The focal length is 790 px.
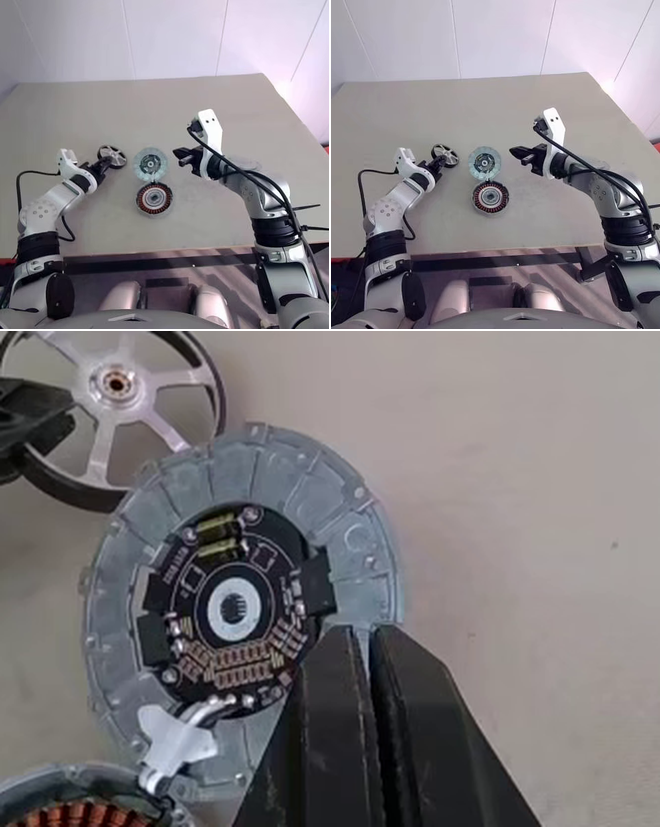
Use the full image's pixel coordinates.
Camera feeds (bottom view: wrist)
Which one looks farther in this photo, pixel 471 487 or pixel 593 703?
pixel 471 487

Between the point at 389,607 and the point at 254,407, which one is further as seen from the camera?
the point at 254,407

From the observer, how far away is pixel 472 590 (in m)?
0.23

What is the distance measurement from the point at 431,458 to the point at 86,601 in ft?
0.40

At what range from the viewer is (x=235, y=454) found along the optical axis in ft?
0.64

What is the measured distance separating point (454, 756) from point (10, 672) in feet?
0.71

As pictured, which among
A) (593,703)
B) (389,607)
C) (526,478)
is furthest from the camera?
(526,478)

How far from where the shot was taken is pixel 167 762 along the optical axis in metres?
0.19

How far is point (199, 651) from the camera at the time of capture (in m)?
0.20

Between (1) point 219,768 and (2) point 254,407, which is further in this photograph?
(2) point 254,407

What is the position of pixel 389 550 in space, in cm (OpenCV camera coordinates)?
(1.3, -0.7, 17.5)

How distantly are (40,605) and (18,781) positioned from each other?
84mm

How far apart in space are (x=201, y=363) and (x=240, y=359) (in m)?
0.03

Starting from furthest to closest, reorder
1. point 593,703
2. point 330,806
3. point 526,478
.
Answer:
point 526,478 → point 593,703 → point 330,806

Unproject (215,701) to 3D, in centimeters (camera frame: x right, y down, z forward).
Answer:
(-2.8, 2.9, 19.1)

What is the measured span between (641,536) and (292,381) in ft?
0.45

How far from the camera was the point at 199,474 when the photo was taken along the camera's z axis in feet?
0.65

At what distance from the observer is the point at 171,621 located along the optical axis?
0.20 m

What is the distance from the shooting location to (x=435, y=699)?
3.22 inches

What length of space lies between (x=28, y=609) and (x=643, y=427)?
213mm

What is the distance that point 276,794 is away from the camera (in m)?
0.07

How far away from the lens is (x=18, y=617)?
268 millimetres

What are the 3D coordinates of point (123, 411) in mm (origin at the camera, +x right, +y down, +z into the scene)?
(-73, -60, 271)
